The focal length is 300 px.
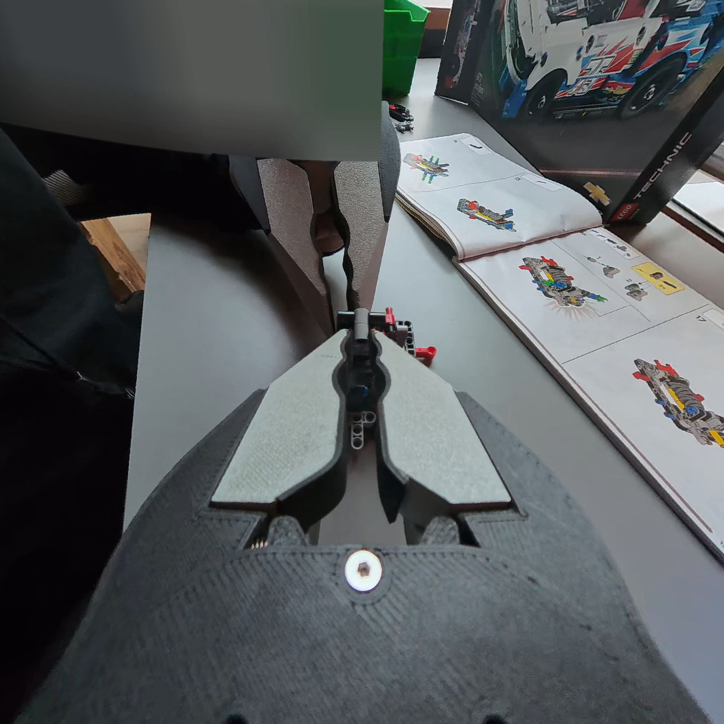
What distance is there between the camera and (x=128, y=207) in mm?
336

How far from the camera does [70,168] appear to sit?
0.306 metres

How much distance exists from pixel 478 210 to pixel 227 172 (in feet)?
0.860

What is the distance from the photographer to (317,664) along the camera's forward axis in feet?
0.133

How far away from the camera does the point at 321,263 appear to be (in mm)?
162

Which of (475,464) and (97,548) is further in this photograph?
(97,548)

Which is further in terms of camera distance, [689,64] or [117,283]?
[117,283]

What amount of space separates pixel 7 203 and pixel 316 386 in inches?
10.44

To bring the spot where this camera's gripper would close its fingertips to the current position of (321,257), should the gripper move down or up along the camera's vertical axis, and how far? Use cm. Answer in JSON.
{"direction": "up", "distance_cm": 4.2}

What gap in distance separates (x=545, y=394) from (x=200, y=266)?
1.005 ft

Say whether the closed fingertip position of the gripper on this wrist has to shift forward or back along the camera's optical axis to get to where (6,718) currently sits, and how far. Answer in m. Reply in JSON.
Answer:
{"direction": "forward", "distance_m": 0.040}

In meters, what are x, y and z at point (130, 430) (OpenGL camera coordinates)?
(-0.180, -0.053, -0.236)

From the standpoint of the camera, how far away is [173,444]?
187 millimetres

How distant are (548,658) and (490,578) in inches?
0.41

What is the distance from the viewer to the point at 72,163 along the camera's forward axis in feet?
0.988

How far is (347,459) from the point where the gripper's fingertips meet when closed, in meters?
0.082

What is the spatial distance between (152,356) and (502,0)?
0.658 meters

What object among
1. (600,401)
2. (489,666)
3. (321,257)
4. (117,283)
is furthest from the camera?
(117,283)

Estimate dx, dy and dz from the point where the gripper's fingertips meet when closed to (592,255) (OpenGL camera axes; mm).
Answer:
(236, 94, -158)

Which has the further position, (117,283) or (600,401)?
(117,283)

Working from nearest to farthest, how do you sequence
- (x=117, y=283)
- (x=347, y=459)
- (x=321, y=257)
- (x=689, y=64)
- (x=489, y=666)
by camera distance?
(x=489, y=666) → (x=321, y=257) → (x=347, y=459) → (x=689, y=64) → (x=117, y=283)

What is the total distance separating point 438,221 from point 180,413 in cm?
28.2

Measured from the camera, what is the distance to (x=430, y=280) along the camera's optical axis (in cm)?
28.3

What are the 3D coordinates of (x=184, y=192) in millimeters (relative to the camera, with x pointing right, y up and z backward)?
(-171, 164, -293)

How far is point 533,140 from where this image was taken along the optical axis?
16.54 inches

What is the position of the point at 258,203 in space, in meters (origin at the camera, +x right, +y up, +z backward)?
(-0.053, 0.082, -0.156)

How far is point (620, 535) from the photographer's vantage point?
0.562 ft
